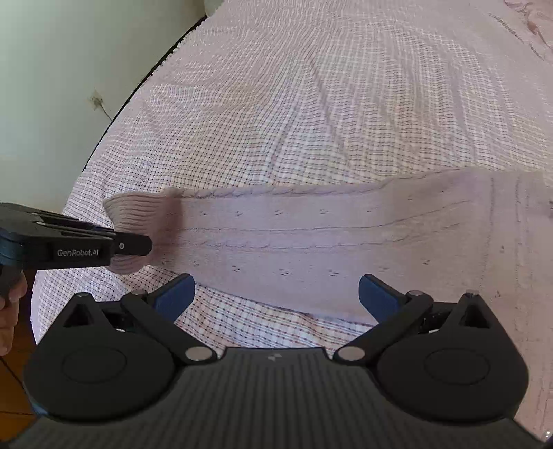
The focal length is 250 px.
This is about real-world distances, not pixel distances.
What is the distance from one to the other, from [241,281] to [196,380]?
222 mm

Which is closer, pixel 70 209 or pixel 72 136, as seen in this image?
pixel 70 209

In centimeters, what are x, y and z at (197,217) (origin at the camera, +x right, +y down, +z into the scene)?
(-9.5, -0.4, 31.1)

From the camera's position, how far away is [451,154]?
10.40 inches

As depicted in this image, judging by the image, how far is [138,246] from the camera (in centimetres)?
24.6

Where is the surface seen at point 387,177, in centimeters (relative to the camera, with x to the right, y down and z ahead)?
(13.1, -4.9, 27.2)

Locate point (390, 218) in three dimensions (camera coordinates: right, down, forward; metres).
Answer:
(0.123, -0.002, 0.252)

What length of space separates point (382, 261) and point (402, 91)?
27.4 centimetres

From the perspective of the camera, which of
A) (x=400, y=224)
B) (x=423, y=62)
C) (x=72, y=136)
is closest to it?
(x=400, y=224)

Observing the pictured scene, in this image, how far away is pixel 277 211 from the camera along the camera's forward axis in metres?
0.29

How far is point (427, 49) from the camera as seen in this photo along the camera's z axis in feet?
1.17

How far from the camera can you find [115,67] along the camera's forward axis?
1.26 m

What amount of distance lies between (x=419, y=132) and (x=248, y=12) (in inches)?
25.67

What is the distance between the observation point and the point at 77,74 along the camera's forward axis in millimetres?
1062

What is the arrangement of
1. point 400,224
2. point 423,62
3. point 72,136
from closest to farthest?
point 400,224, point 423,62, point 72,136

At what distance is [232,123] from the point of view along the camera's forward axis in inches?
14.54

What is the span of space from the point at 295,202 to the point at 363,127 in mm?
141

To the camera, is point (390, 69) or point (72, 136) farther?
point (72, 136)

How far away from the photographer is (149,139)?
15.89 inches

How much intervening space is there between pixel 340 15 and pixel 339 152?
18.24 inches

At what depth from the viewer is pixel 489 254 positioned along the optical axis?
0.671 feet

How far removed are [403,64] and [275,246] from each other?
1.282ft
